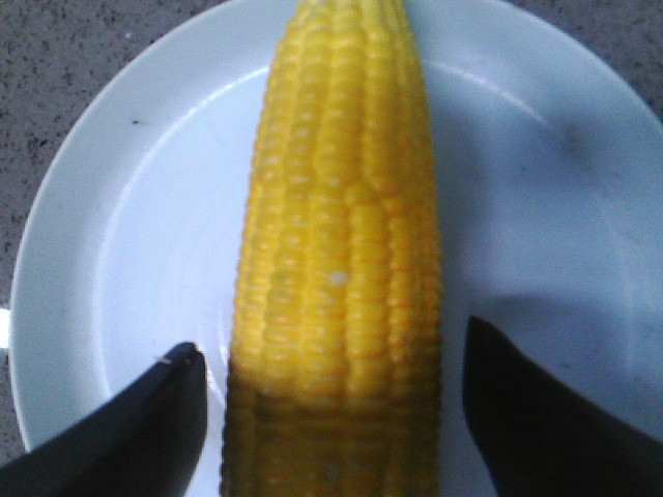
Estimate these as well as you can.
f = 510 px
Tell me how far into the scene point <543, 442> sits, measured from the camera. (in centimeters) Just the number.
9
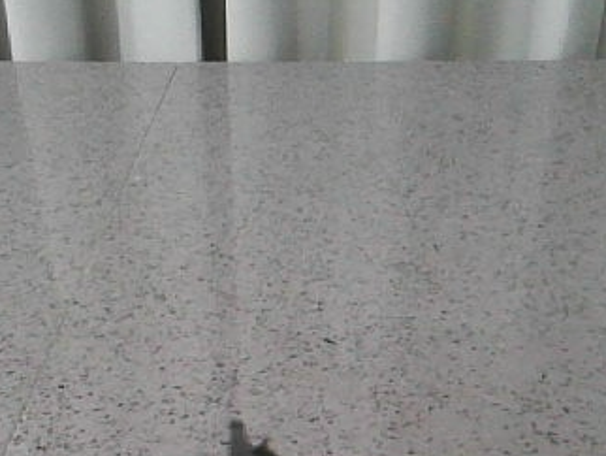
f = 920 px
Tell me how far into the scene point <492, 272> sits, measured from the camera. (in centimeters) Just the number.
45
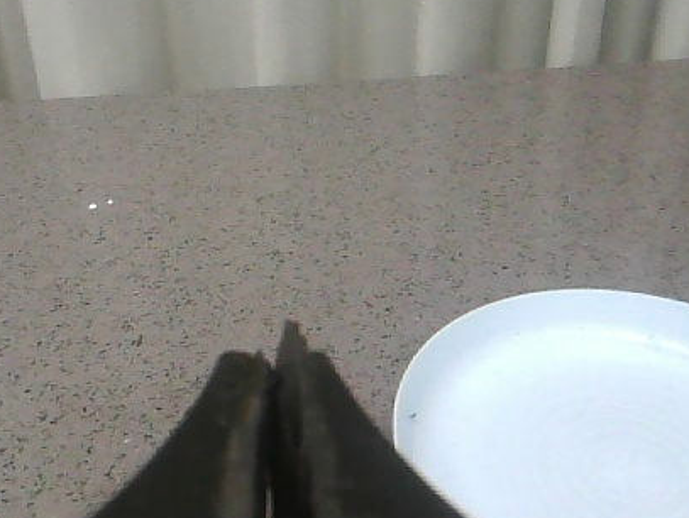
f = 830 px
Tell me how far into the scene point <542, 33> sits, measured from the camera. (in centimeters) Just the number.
69
